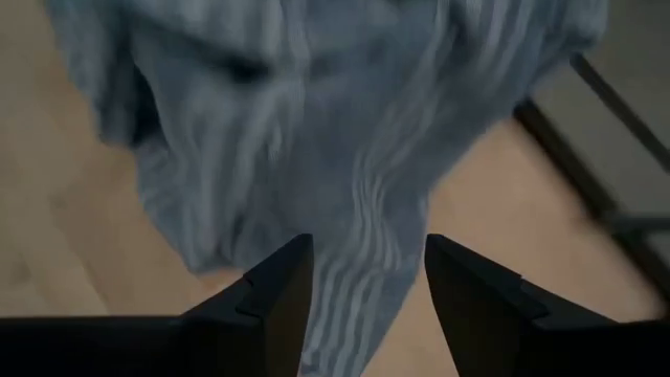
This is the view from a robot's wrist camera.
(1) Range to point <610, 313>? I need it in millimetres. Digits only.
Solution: 371
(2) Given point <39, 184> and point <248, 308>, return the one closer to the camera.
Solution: point <248, 308>
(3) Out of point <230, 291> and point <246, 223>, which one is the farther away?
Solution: point <246, 223>
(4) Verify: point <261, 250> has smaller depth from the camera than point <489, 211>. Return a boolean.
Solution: True
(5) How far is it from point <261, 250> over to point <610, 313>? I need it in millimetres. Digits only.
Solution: 386
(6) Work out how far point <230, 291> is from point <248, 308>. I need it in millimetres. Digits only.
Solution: 8
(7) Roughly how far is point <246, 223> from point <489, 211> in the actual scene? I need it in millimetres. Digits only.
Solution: 263
